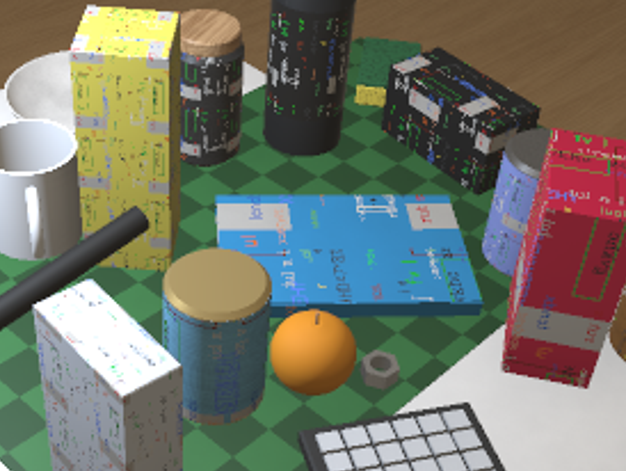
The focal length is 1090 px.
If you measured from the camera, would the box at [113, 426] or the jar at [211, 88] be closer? The closer one is the box.
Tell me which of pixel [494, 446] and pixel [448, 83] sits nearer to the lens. I'd say pixel [494, 446].
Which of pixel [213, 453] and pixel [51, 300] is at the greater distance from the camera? Pixel [213, 453] is the farther one.
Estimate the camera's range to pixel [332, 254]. About 36.0 in from the camera.
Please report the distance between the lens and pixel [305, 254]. The depth is 35.8 in.
